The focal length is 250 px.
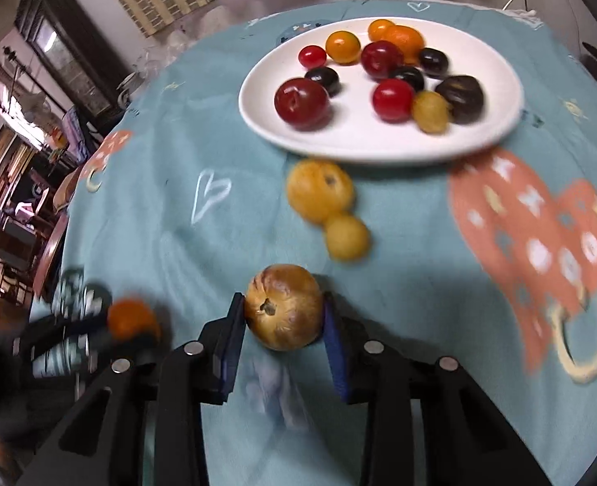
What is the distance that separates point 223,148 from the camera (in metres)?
0.223

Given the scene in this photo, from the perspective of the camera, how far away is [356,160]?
0.431ft

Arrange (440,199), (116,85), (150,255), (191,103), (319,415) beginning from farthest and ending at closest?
(116,85), (191,103), (150,255), (440,199), (319,415)

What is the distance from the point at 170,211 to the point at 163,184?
0.046m

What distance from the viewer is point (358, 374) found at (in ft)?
0.235

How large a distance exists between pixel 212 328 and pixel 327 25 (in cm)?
33.9

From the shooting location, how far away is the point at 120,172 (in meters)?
0.290

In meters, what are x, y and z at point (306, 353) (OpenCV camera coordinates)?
(0.005, 0.059, 0.126)

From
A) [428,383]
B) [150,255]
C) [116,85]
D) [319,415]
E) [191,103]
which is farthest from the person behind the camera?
[116,85]

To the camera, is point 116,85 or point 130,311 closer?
point 130,311

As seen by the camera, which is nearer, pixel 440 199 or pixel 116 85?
pixel 440 199

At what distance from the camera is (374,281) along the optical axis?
13.1 centimetres

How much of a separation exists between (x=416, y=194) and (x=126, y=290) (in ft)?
0.815

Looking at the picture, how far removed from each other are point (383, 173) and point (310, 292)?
0.092 meters

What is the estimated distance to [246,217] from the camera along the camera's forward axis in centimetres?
17.9

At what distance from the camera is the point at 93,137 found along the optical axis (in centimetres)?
140.3

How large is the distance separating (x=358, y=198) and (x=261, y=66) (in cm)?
19.1

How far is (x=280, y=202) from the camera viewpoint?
17.3 cm

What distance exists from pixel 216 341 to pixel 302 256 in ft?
0.263

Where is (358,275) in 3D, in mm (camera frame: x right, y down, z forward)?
(33, 18, 135)

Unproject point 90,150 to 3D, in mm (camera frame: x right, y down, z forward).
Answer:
(-1515, -670, 1294)

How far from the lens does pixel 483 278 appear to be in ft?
0.353

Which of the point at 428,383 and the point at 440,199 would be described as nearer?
the point at 428,383
